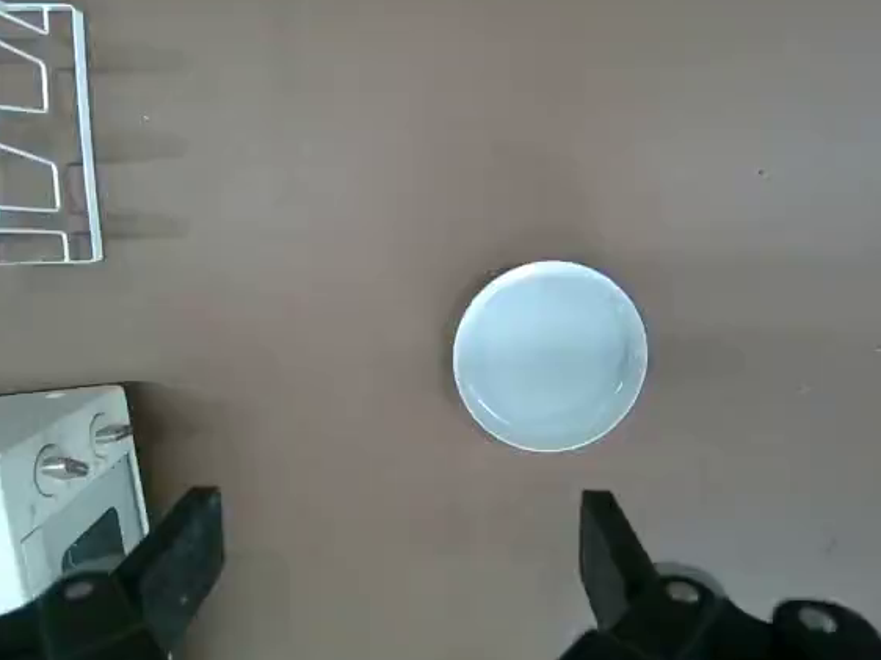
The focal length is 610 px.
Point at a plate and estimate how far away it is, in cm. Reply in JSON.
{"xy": [551, 339], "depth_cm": 59.0}
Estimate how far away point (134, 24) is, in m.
0.551
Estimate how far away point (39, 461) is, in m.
0.431
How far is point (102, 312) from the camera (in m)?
0.584
